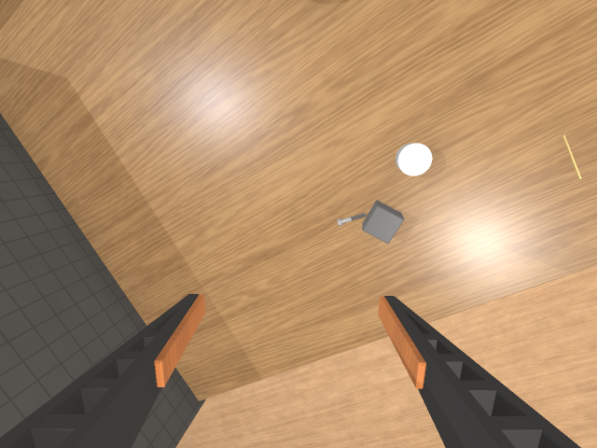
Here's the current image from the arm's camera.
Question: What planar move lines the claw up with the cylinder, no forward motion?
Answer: 14.2 cm right; 4.5 cm up

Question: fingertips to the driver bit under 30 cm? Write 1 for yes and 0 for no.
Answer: 0

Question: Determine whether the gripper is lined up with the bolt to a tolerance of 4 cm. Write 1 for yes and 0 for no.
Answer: 0

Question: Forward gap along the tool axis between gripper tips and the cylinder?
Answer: Approx. 26.0 cm

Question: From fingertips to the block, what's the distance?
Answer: Approx. 29.2 cm

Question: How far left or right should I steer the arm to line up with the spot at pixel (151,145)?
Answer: 22.2 cm left

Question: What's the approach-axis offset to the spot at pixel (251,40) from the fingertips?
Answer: Approx. 33.9 cm

